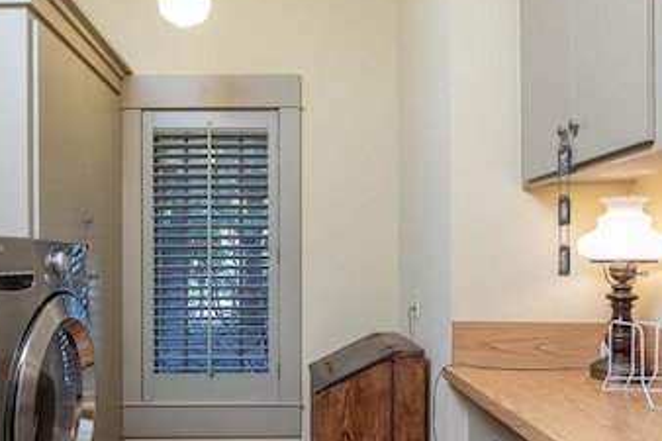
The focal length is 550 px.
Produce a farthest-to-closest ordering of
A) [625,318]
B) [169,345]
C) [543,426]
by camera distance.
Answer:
1. [169,345]
2. [625,318]
3. [543,426]

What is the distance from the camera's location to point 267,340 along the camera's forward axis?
265 cm

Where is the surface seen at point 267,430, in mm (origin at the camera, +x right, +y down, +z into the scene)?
(-314, 1020, 2595)

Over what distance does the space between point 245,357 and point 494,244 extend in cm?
135

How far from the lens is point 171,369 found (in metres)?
2.58

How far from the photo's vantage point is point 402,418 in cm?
197

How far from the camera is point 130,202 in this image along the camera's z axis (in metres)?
2.62

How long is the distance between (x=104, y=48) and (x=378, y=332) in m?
1.77

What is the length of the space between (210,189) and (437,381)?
4.60 ft

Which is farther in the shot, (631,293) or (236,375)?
(236,375)

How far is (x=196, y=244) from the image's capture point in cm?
264

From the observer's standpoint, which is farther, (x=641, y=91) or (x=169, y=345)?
(x=169, y=345)

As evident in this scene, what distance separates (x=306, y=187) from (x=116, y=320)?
3.61 ft

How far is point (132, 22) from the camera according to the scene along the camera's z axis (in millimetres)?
2695

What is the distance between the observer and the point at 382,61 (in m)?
2.79

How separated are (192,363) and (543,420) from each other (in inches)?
71.0

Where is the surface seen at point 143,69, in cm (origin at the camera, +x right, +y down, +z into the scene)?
(-92, -72, 269)

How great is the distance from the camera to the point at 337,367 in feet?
6.99

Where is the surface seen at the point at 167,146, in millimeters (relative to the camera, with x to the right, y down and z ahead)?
(-802, -355, 2668)

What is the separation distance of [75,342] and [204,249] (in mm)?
1137

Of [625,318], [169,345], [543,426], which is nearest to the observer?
[543,426]

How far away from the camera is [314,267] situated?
8.84ft

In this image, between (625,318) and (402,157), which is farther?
(402,157)
